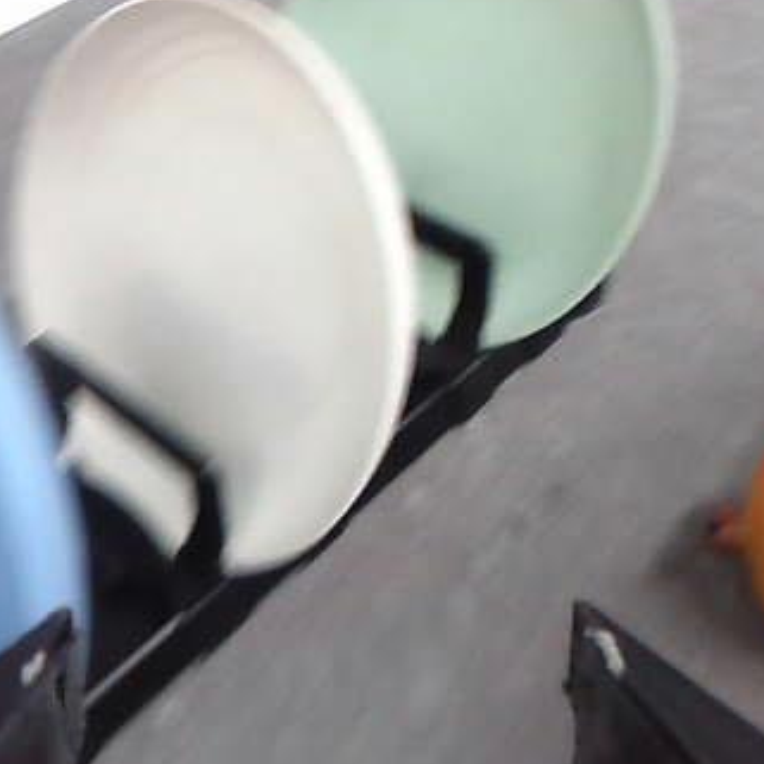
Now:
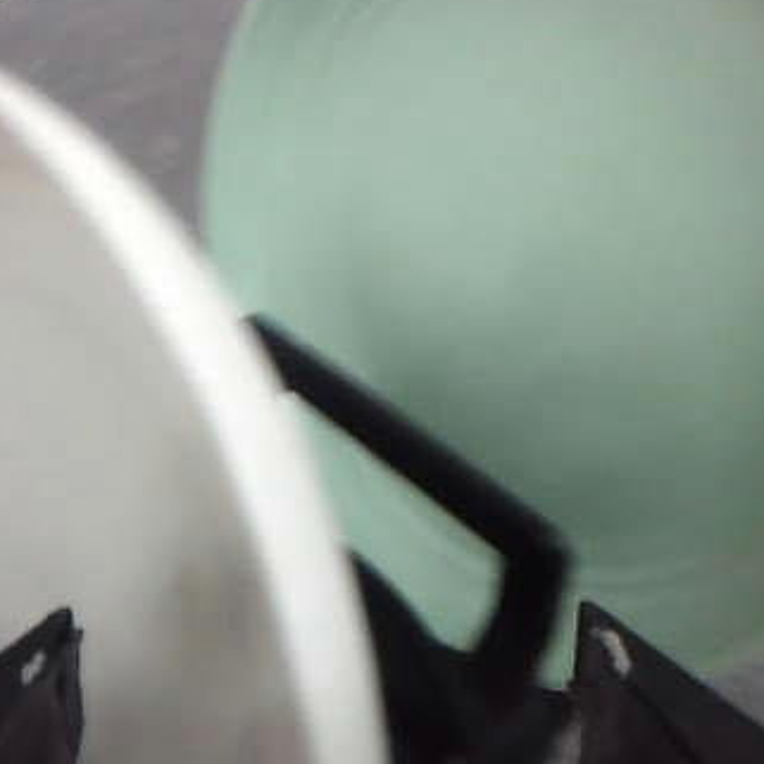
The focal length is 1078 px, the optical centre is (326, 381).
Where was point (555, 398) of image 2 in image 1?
[486, 189]
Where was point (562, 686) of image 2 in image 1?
[500, 345]
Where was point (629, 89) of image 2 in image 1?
[512, 4]
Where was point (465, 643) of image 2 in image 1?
[441, 328]
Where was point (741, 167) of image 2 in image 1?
[571, 41]
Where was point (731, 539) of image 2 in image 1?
[581, 242]
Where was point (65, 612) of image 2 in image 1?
on the gripper
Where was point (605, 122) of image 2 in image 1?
[501, 25]
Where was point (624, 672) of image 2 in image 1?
on the gripper
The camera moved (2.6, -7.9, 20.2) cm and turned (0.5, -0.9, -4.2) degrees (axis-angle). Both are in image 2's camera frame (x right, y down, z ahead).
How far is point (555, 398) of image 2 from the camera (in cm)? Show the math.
Match in image 1: (486, 189)
Lens distortion: small
With the camera's turn undone = (486, 189) rotated by (-0.5, 0.9, 4.2) degrees = (516, 211)
Disparity in y = 211 - 398 = -187 px
Pixels from centre = 211 - 381 = -170 px
Depth = (focal length * move down - pixels from centre * move ahead) / disparity = (1078 * (-7.9) - (-170) * 20.2) / (-187) = (-8516.2 - (-3434)) / (-187) = -5082.2 / (-187) = 27.2 cm
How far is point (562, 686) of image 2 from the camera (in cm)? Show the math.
Match in image 1: (500, 345)
Lens distortion: small
With the camera's turn undone = (500, 345) rotated by (-0.5, 0.9, 4.2) degrees = (519, 368)
Disparity in y = 368 - 686 = -318 px
Pixels from centre = 368 - 381 = -13 px
Depth = (focal length * move down - pixels from centre * move ahead) / disparity = (1078 * (-7.9) - (-13) * 20.2) / (-318) = (-8516.2 - (-262.6)) / (-318) = -8253.6 / (-318) = 26.0 cm
